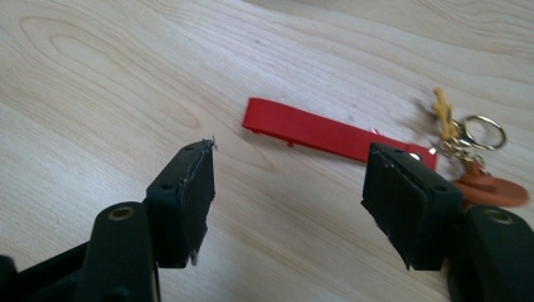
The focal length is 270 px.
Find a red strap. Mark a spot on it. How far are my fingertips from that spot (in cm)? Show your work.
Where the fingertips would meet: at (288, 166), depth ≈ 11.2 cm
Red strap: at (273, 118), depth ≈ 14.2 cm
Ahead = object depth - fingertip depth = 14.2 - 11.2 = 3.0 cm
Right of the fingertips ≈ -0.5 cm
Down from the fingertips ≈ -2.3 cm
Total distance = sqrt(ahead^2 + right^2 + down^2) = sqrt(3.0^2 + (-0.5)^2 + (-2.3)^2) = 3.8 cm
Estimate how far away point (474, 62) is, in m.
0.16
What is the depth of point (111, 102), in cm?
15.5
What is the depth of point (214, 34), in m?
0.16
